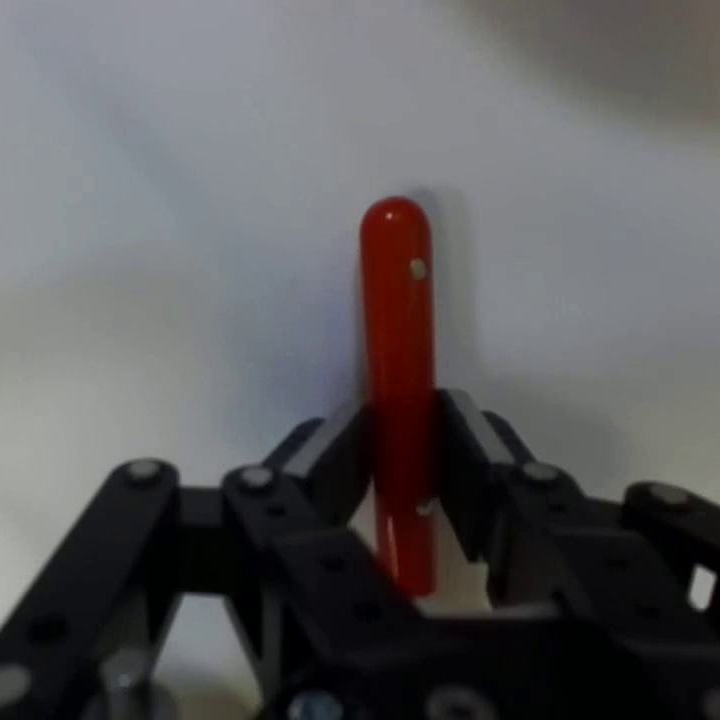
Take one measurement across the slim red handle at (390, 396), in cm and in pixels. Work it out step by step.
True size ≈ 1.5 cm
Edge pixels: (365, 397), (434, 396)
Size in the image = √((434 - 365)² + (397 - 396)²) = 69 px
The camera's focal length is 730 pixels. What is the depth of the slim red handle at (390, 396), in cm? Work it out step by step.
Distance = focal length × true size / size in the image = 730 × 1.5 / 69 = 15.9 cm
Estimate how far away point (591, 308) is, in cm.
17.6
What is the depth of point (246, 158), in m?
0.173
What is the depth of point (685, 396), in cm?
17.9
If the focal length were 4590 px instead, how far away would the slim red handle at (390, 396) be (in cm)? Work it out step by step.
Distance = focal length × true size / size in the image = 4590 × 1.5 / 69 = 99.8 cm
